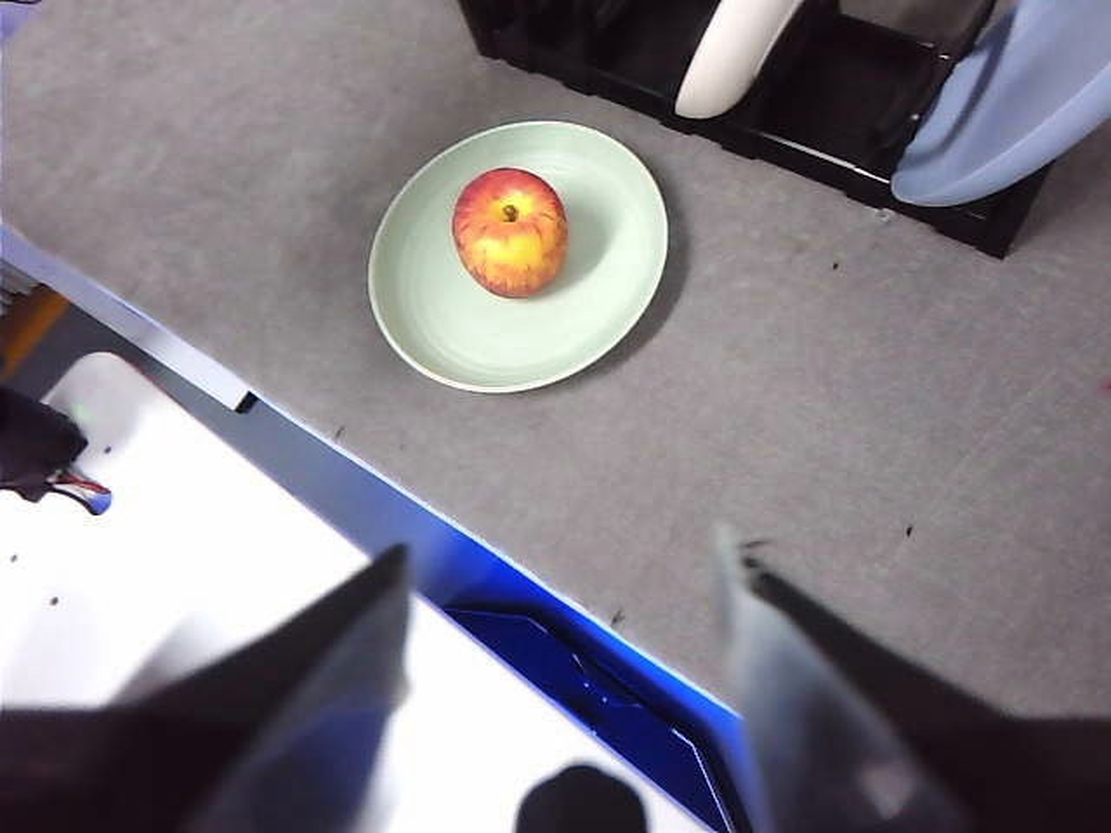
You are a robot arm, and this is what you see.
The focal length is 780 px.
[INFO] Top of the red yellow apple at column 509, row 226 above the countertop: 2.7 in
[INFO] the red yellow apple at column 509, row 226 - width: 2.6 in
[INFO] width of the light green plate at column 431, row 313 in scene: 7.8 in
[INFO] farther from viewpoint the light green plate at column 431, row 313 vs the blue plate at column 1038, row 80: The light green plate
